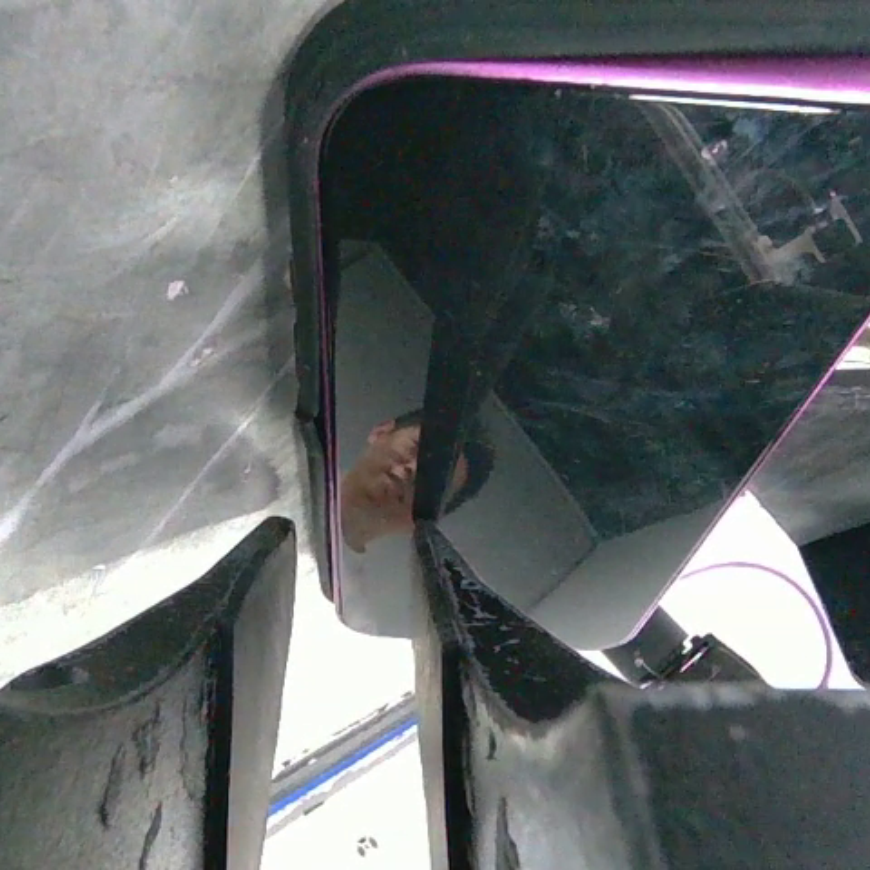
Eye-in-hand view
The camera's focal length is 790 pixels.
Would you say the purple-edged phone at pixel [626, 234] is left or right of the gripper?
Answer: Right
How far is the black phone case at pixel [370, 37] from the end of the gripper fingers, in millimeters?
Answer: Around 91 mm
